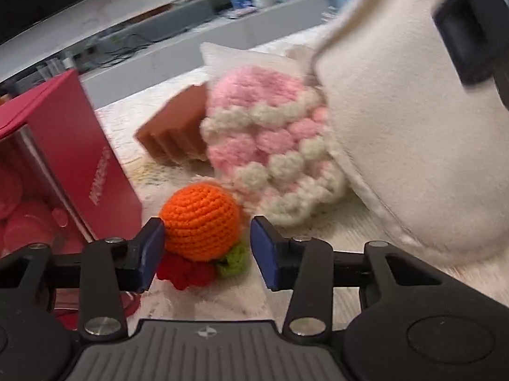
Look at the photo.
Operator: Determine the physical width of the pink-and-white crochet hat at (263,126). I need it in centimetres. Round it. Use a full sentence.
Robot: The pink-and-white crochet hat at (263,126) is roughly 6 cm across.
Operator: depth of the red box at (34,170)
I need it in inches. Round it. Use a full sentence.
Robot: The distance between the lens and the red box at (34,170) is 5 in.
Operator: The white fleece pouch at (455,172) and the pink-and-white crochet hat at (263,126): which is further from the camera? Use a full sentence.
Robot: Of the white fleece pouch at (455,172) and the pink-and-white crochet hat at (263,126), the one farther from the camera is the pink-and-white crochet hat.
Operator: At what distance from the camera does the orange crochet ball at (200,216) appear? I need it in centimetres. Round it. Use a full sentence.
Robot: The z-distance from the camera to the orange crochet ball at (200,216) is 14 cm.
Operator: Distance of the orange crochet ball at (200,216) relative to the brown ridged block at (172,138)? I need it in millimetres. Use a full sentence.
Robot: From the brown ridged block at (172,138) to the orange crochet ball at (200,216) it is 122 mm.
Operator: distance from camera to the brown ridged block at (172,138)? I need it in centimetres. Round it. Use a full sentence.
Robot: The brown ridged block at (172,138) is at a depth of 26 cm.
